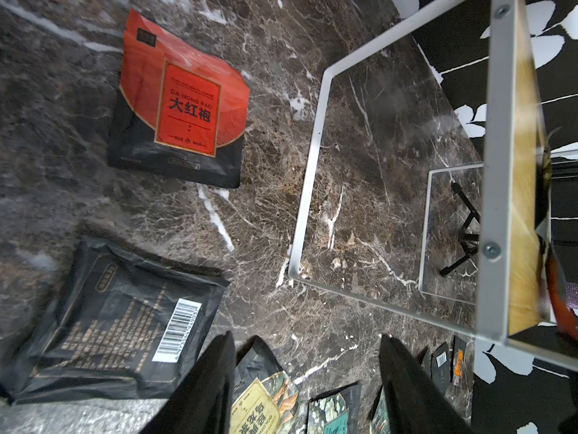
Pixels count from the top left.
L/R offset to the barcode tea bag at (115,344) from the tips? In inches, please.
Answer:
Should be 4.5 in left.
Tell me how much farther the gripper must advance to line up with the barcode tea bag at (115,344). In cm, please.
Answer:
Around 2.8 cm to go.
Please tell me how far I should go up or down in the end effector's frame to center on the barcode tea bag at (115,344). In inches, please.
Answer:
The gripper should go 1.5 in down.
